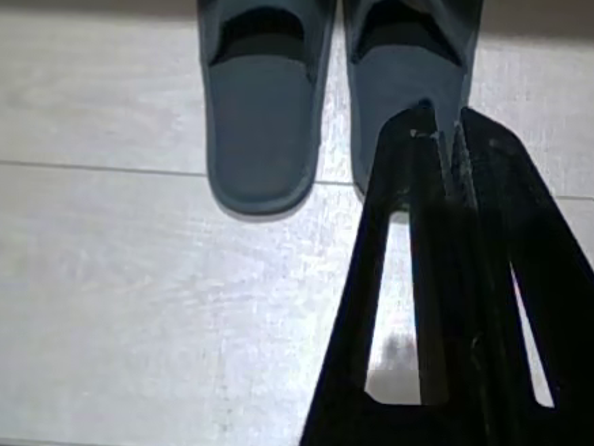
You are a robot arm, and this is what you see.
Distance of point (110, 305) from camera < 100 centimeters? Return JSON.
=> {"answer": true}
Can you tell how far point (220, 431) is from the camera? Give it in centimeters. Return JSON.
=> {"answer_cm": 63.3}
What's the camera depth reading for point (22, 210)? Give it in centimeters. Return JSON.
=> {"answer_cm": 67.3}
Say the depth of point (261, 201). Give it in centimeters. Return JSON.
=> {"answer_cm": 64.3}
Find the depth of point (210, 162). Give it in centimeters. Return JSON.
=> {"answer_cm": 66.2}
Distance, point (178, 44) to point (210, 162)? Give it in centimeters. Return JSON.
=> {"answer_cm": 10.0}
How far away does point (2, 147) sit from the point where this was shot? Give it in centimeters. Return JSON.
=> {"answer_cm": 68.2}
